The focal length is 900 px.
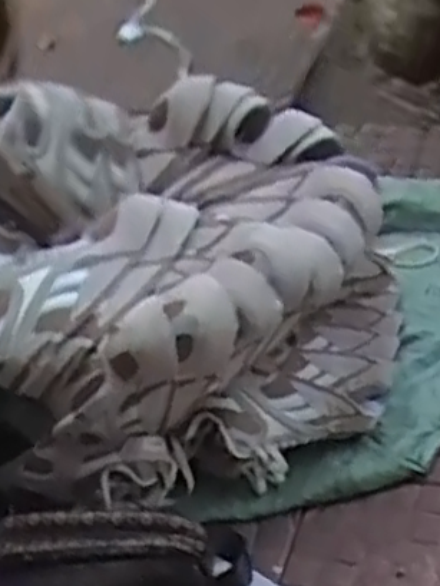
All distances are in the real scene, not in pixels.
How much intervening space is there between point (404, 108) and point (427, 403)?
65.2 cm

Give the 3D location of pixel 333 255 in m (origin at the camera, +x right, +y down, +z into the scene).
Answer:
(0.108, -0.035, 0.861)

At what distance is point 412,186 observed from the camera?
1.279 metres

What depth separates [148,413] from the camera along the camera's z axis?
86.0 centimetres

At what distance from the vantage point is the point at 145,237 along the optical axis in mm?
887

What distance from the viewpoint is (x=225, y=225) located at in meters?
0.902

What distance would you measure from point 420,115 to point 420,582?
0.869 meters

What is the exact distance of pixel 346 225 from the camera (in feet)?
2.919

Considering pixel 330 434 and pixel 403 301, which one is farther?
pixel 403 301

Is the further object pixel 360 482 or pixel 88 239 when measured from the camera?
pixel 360 482

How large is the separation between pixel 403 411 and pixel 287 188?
0.304 meters

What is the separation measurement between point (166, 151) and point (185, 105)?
51 millimetres

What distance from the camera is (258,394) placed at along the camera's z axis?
0.971 m

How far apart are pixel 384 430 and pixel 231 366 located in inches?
10.24

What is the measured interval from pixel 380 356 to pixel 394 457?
0.432 ft

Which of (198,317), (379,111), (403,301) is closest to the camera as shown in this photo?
(198,317)

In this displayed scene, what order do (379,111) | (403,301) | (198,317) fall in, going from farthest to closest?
(379,111) → (403,301) → (198,317)

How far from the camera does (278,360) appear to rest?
3.154 feet

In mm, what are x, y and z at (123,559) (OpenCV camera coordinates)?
(-93, 253, 840)

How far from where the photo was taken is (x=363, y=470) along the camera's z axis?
0.983 m

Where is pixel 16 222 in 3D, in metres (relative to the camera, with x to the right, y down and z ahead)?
(-0.214, -0.071, 1.005)

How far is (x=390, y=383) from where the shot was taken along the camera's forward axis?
1.047m

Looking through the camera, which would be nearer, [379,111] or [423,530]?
[423,530]
